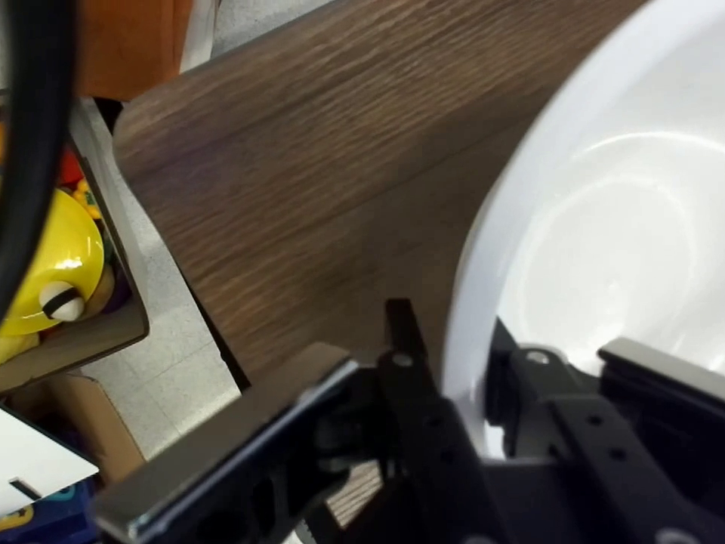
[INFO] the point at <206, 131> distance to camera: 15.5 centimetres
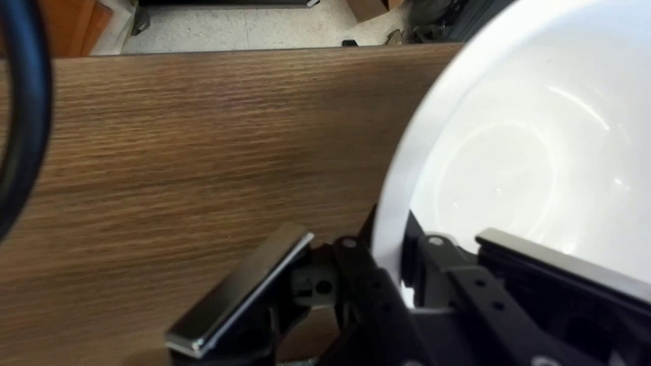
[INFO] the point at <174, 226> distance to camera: 20.6 centimetres
